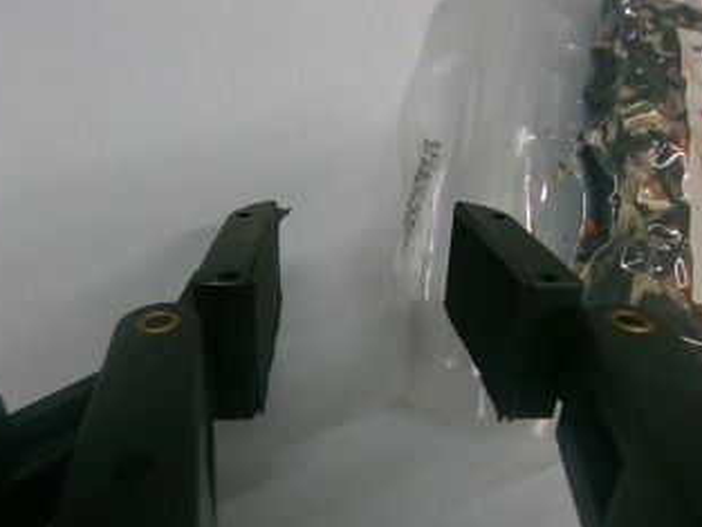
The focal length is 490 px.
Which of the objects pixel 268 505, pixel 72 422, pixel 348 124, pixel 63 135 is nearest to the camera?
pixel 72 422

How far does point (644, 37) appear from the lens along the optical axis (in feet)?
0.50

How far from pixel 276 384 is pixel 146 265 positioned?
0.04 metres

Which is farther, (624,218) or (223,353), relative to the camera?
(624,218)

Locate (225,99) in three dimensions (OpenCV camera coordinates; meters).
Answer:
(-0.033, -0.042, 0.125)

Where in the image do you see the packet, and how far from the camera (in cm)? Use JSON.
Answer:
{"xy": [532, 164], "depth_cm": 12.3}

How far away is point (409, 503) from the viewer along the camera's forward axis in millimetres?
95

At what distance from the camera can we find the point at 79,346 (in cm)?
9.2

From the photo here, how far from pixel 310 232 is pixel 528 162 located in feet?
0.19

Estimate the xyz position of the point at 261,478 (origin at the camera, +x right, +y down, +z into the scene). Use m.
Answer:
(-0.017, 0.040, 0.090)

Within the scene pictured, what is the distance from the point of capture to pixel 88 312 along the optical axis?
0.313 feet

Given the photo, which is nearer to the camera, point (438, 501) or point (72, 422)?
point (72, 422)

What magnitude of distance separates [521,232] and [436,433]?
0.04m

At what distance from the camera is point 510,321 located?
77 mm

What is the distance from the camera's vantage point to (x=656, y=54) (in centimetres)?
15.0

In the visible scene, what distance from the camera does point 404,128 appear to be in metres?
0.13

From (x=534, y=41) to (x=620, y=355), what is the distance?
11.0 cm

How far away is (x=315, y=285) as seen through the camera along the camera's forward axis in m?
0.11
